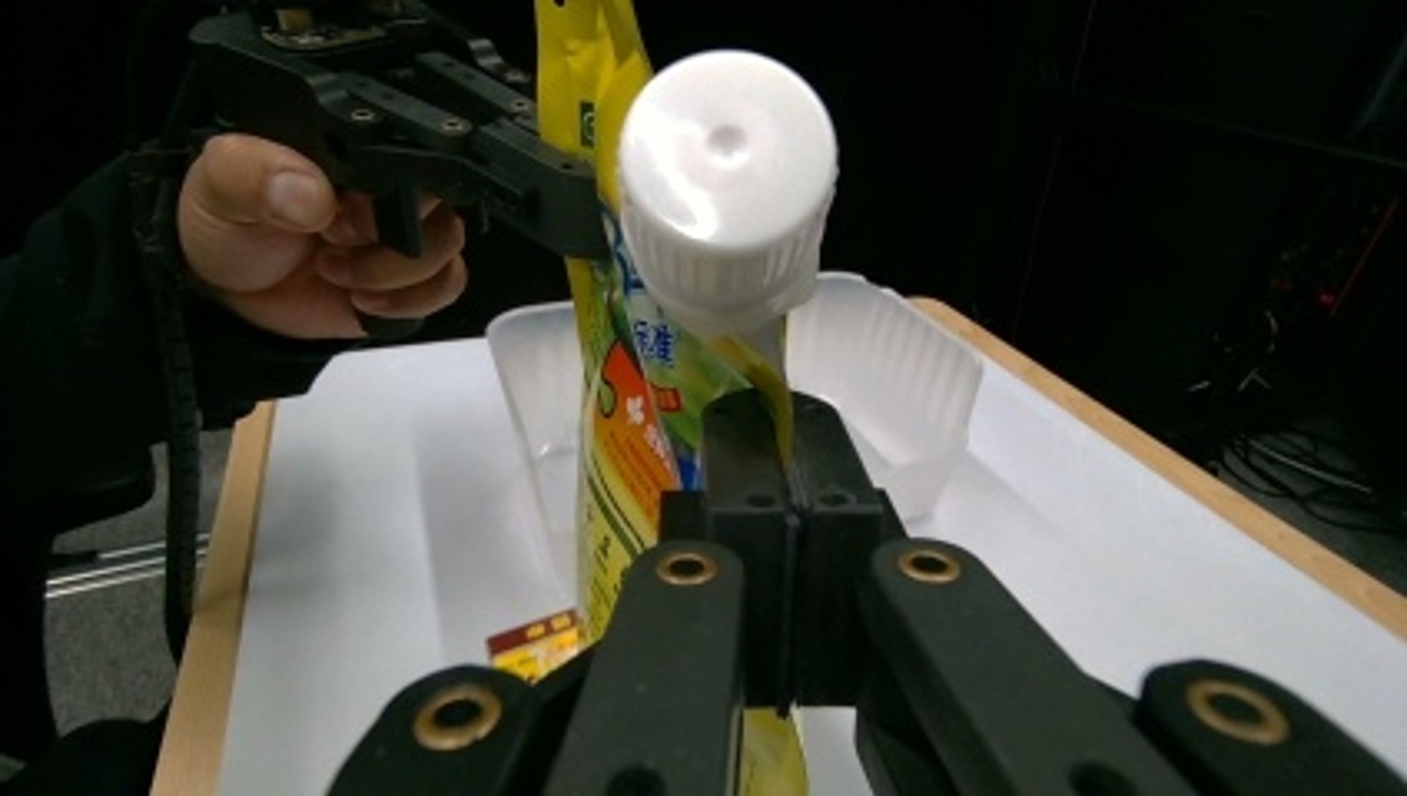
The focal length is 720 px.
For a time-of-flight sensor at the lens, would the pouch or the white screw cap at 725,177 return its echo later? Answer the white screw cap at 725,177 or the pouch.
the pouch
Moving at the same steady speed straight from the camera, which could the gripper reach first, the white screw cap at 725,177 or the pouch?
the white screw cap
